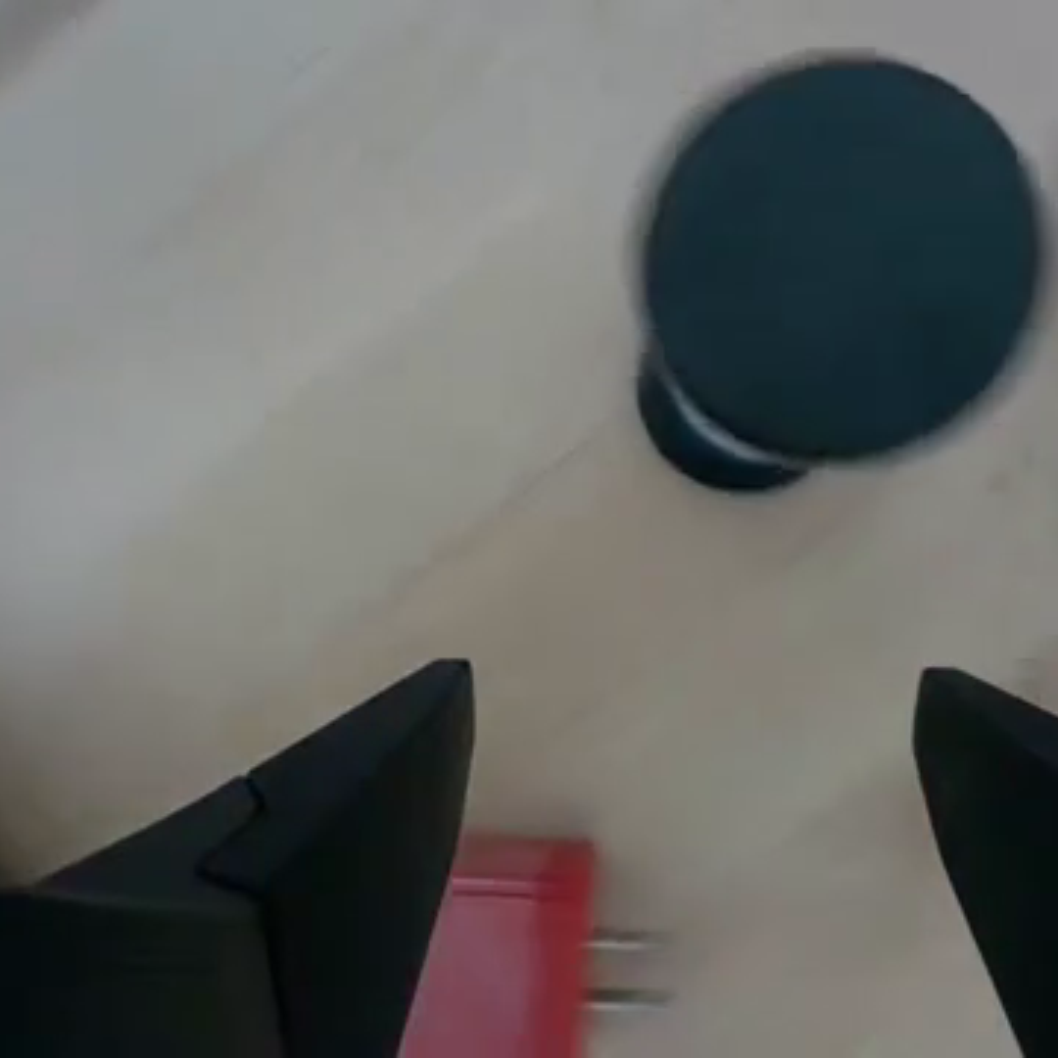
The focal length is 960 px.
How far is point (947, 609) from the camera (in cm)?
20.7
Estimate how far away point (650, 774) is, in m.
0.209
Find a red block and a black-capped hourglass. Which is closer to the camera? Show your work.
Red block: at (521, 938), depth ≈ 18.5 cm
Black-capped hourglass: at (836, 251), depth ≈ 10.7 cm
Comparison: 10.7 < 18.5
Closer to the camera: black-capped hourglass
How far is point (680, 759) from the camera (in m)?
0.208
